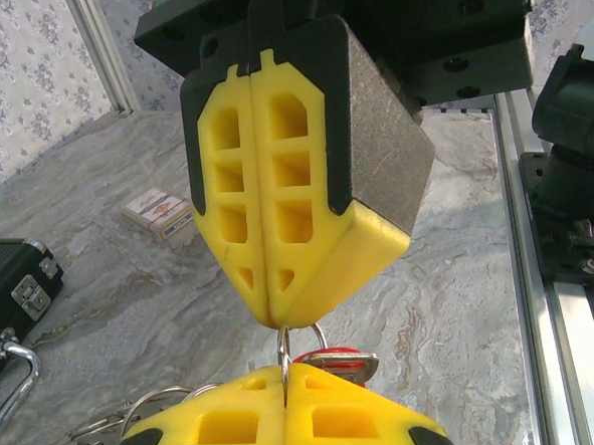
distance left right from fingers to the black case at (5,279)?
Left: 247 millimetres
Compute the depth of the black case in camera coordinates.
348 millimetres
